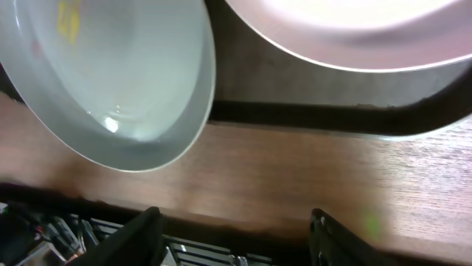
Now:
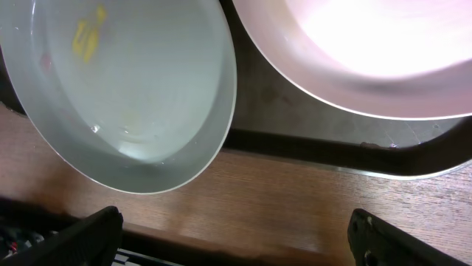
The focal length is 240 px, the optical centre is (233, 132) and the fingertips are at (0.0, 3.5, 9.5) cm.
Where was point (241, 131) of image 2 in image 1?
[231, 103]
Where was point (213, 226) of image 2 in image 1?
[216, 202]
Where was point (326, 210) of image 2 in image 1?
[326, 179]
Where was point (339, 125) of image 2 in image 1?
[330, 86]
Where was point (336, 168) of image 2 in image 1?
[329, 132]
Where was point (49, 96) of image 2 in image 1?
[43, 82]
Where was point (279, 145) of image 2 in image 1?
[269, 114]
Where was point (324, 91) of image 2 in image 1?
[309, 50]
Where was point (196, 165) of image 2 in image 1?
[186, 140]
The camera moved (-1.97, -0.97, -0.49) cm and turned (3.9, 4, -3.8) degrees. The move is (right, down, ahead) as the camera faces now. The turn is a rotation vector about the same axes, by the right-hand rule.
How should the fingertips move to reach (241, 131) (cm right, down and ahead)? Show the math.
Same point in image 1: (231, 103)
Lens distortion: small
Without the rotation = (231, 103) rotated by (-3.9, -4, 3.8) degrees = (216, 119)
Disparity in x = 216 - 241 = -25 px
Pixels from centre = 216 - 233 = -17 px
Depth = (focal length · move right - pixels from centre · move ahead) / disparity = (240 · (-1.97) - (-17) · (-0.49)) / (-25) = (-472.8 - 8.33) / (-25) = -481.13 / (-25) = 19.2 cm
Right of the camera = (x - centre x) · depth / focal length = (241 - 233) · 19.2 / 240 = 0.6 cm
Down from the camera = (y - centre y) · depth / focal length = (131 - 132) · 19.2 / 240 = -0.1 cm
From the fingertips = (right, down, depth) - fingertips = (0.6, -0.1, 19.2) - (0.0, 3.5, 9.5) = (0.6, -3.6, 9.7) cm
Between the fingers? no
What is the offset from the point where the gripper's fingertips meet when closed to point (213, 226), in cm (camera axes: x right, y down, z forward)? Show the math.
Same point in image 1: (216, 202)
Lens distortion: small
Without the rotation = (216, 202) rotated by (-3.9, -4, 3.8) degrees = (193, 219)
Disparity in x = 193 - 213 = -20 px
Pixels from centre = 193 - 233 = -40 px
Depth = (focal length · move right - pixels from centre · move ahead) / disparity = (240 · (-1.97) - (-40) · (-0.49)) / (-20) = (-472.8 - 19.6) / (-20) = -492.4 / (-20) = 24.6 cm
Right of the camera = (x - centre x) · depth / focal length = (213 - 233) · 24.6 / 240 = -2.0 cm
Down from the camera = (y - centre y) · depth / focal length = (226 - 132) · 24.6 / 240 = 9.6 cm
From the fingertips = (right, down, depth) - fingertips = (-2.0, 9.6, 24.6) - (0.0, 3.5, 9.5) = (-2.0, 6.1, 15.1) cm
Between the fingers? no
